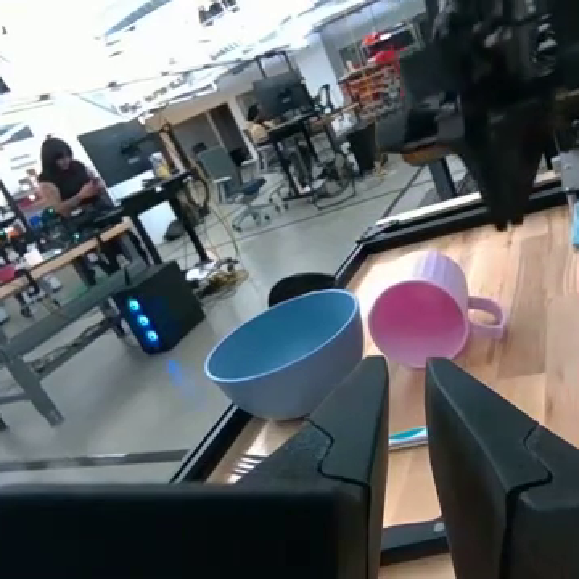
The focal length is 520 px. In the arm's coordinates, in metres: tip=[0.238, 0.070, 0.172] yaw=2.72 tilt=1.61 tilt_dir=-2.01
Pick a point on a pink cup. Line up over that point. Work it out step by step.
Pink cup: pixel (420, 319)
Where the gripper would land: below the image
Gap right in the image ≈ -0.005 m
Gap up in the image ≈ 0.322 m
Image right, in the arm's axes = (cos(yaw), sin(yaw)) = (cos(2.72), sin(2.72)) = (-0.912, 0.409)
Image up, in the arm's axes = (-sin(yaw), cos(yaw)) = (-0.409, -0.912)
Move = gap right × image right + gap up × image up = -0.005 × (-0.912, 0.409) + 0.322 × (-0.409, -0.912) = (-0.127, -0.296) m
New position = tip + move = (0.238, 0.070) + (-0.127, -0.296) = (0.111, -0.226) m
Length of the move = √((-0.127)² + (-0.296)²) = 0.322 m
Already lined up (within 0.02 m)? 0.322 ≥ 0.02, so no
